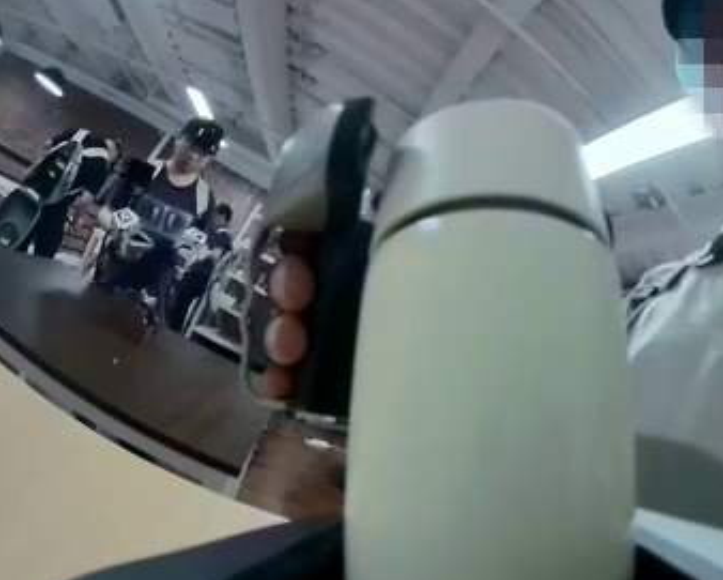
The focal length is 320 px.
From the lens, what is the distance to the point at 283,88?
3136mm

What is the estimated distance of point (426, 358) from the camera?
60 mm

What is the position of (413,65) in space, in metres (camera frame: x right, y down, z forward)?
(0.265, -1.614, 2.159)

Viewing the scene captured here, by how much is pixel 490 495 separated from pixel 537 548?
1.5cm

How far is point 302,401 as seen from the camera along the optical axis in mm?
126

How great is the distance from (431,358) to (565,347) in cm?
2.7

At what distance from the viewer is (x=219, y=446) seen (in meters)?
0.666

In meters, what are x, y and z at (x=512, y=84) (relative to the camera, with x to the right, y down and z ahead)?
(0.835, -1.344, 1.774)

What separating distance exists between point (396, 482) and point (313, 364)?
70mm

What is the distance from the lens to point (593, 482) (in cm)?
4.3

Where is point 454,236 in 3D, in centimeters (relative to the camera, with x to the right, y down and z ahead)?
(1.9, -1.2, 6.6)

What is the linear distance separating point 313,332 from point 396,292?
0.056m

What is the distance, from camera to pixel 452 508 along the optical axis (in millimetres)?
49

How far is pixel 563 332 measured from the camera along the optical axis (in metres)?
0.053

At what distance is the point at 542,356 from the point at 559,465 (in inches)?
0.84

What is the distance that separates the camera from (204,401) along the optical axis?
859 mm

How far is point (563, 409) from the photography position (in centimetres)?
4.8
